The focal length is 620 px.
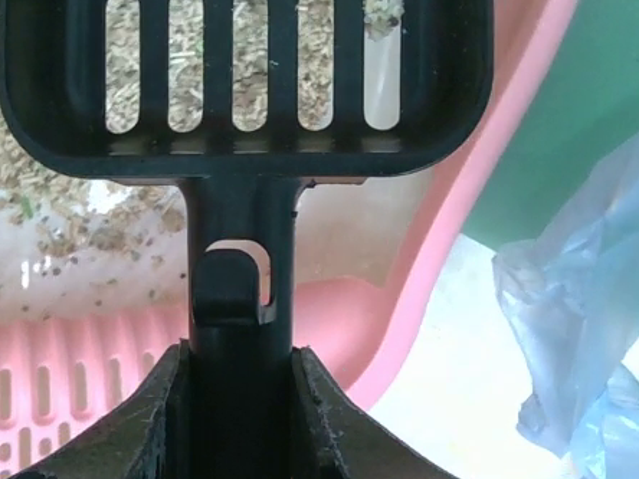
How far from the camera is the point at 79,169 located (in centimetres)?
12.4

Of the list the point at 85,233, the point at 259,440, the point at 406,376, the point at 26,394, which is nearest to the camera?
the point at 259,440

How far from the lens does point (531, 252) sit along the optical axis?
0.187 metres

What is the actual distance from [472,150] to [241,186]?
10.0cm

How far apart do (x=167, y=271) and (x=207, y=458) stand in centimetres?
18.5

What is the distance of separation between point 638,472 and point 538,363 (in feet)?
0.156

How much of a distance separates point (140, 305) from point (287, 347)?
0.184 metres

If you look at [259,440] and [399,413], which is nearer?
[259,440]

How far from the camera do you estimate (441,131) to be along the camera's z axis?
132 millimetres

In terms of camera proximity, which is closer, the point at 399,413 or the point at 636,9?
the point at 636,9

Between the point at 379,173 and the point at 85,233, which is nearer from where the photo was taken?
the point at 379,173

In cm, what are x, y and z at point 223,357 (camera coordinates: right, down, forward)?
(-1.9, 2.3, 12.0)

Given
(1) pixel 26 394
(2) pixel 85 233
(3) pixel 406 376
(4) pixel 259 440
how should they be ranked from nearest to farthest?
(4) pixel 259 440 → (1) pixel 26 394 → (2) pixel 85 233 → (3) pixel 406 376

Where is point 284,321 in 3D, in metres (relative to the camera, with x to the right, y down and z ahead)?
(-0.008, 0.017, 0.126)

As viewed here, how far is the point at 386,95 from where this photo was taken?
0.495 feet

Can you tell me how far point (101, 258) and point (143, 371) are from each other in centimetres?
8.4

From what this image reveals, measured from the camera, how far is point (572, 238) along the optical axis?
172 millimetres

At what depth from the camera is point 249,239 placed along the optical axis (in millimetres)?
127

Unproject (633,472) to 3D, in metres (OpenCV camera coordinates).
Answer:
(0.100, 0.075, 0.204)

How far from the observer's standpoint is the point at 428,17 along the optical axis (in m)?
0.145

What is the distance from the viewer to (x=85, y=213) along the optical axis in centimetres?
26.6

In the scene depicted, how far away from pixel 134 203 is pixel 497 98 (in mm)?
160

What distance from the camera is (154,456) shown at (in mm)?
82
